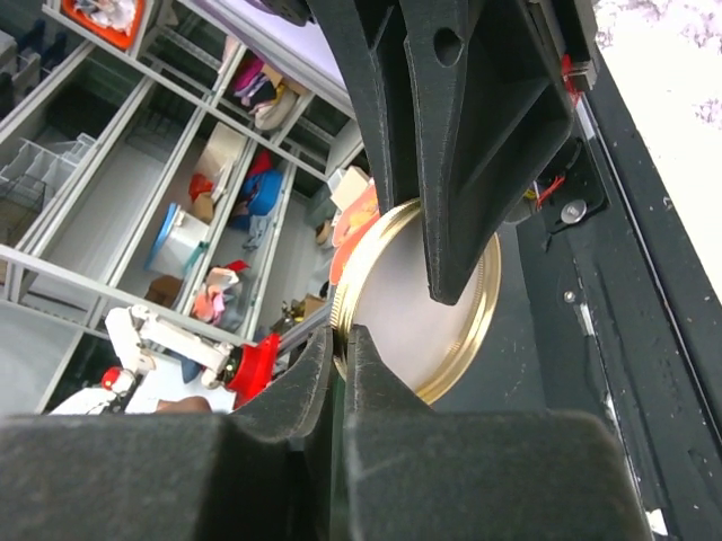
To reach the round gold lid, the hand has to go right.
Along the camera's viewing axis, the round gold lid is 7.1 inches out.
